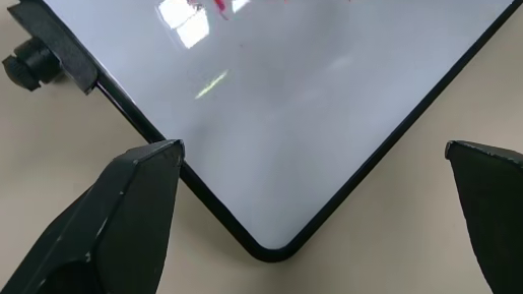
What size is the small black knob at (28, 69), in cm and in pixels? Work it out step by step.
Physical size ≈ 1.4 cm
Edges: (14, 82), (50, 50)
Size in pixels = √((50 − 14)² + (82 − 50)²) = 48 px
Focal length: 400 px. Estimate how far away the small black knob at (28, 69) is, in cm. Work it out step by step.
Distance = focal length × physical size / size in pixels = 400 × 1.4 / 48 = 11.7 cm
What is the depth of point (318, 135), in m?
0.155
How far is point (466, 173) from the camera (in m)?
0.097
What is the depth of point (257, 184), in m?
0.145
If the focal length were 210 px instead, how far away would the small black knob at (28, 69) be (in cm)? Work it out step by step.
Distance = focal length × physical size / size in pixels = 210 × 1.4 / 48 = 6.1 cm
